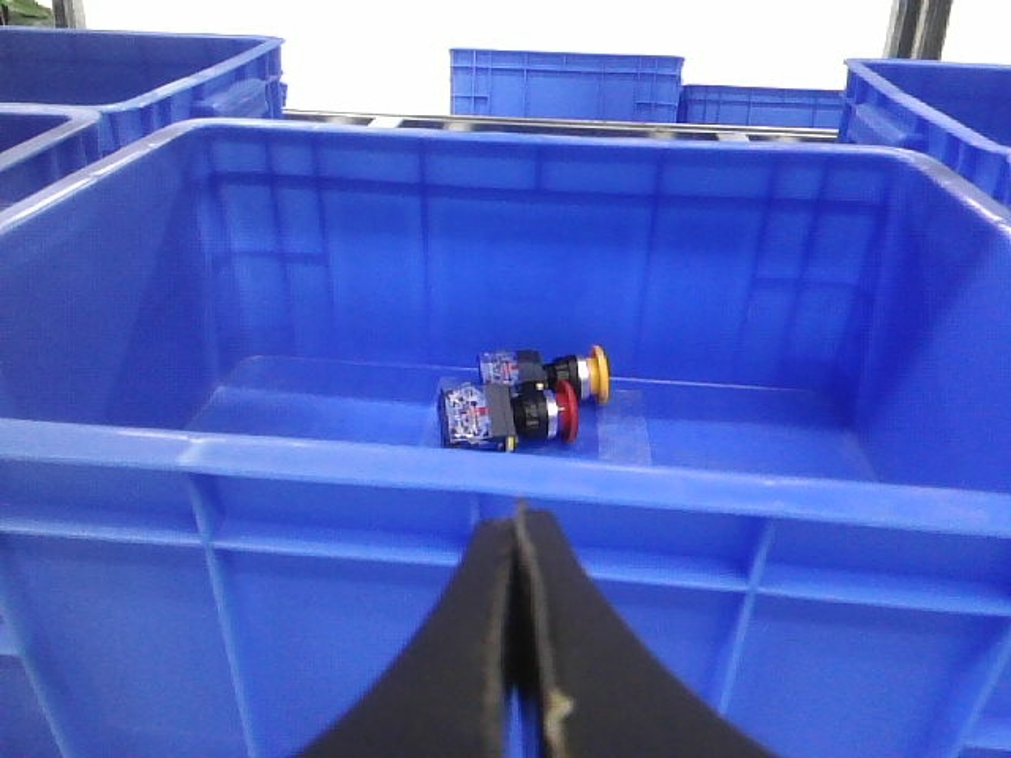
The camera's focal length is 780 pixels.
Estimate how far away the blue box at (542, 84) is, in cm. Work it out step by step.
Real size ≈ 41.2 cm
Edges: (453, 81), (680, 89)
Size in pixels = √((680 − 453)² + (89 − 81)²) = 227 px
Depth = focal length × real size / size in pixels = 780 × 41.2 / 227 = 141.6 cm
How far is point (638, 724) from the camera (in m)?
0.065
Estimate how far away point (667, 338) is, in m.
0.503
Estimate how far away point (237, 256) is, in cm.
49.9
